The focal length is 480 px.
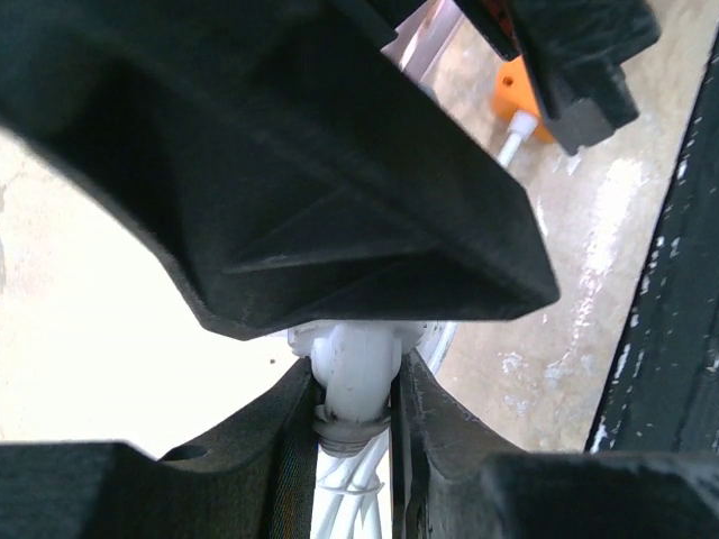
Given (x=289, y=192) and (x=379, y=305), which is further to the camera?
(x=379, y=305)

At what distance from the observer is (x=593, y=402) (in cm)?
26.0

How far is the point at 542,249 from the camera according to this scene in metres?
0.064

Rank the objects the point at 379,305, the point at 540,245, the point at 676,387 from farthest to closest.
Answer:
1. the point at 676,387
2. the point at 379,305
3. the point at 540,245

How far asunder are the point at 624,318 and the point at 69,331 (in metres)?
0.329

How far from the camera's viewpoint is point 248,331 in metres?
0.107

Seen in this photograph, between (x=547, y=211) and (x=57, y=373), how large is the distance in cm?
30.9

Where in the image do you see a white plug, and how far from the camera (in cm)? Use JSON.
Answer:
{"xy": [355, 359], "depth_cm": 10.9}

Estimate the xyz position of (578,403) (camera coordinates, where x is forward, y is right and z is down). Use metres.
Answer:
(0.261, 0.123, 0.075)

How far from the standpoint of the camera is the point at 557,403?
0.263 m

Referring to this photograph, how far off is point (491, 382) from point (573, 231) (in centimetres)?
9.8

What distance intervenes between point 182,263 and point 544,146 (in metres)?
0.247

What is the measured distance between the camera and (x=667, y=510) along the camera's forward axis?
0.030 metres

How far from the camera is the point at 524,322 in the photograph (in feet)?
0.881

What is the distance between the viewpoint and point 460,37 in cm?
28.6

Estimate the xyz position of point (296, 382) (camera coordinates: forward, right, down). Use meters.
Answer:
(0.114, -0.015, 0.026)

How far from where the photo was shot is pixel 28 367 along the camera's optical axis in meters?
0.306

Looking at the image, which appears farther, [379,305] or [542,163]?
[542,163]
